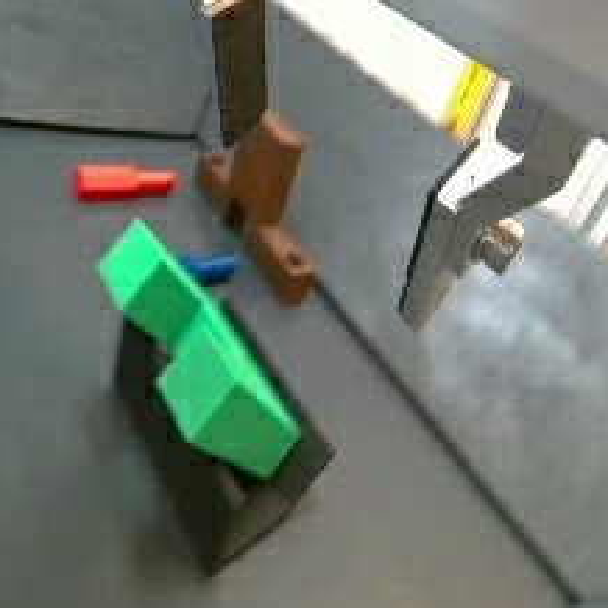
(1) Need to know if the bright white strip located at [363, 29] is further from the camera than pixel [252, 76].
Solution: yes
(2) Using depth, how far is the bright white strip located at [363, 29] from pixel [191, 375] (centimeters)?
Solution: 54.3
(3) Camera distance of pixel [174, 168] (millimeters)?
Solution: 508
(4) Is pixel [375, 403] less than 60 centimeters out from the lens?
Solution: yes
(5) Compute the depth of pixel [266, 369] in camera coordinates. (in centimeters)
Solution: 30.2
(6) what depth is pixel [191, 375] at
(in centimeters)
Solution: 20.0
